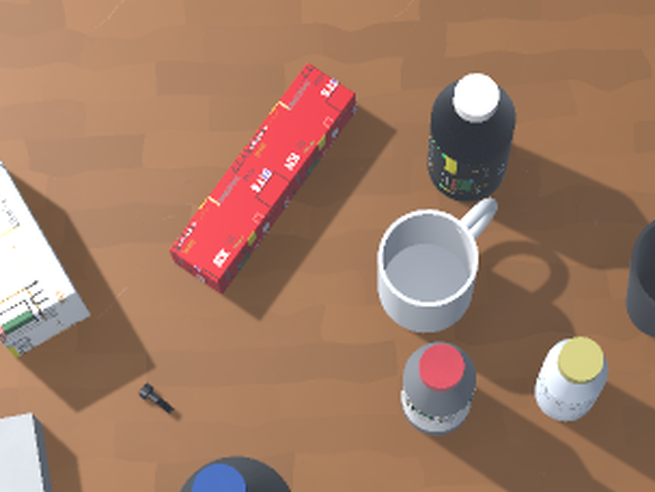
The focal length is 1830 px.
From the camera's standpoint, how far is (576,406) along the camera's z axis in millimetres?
1270

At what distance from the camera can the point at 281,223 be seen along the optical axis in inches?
54.00

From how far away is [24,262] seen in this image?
1.30 meters

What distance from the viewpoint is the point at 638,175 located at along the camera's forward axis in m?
1.37

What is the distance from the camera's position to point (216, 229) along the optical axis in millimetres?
1332

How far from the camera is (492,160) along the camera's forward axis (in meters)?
1.29

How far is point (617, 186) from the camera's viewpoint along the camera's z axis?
1372 mm

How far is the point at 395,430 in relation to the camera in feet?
4.35
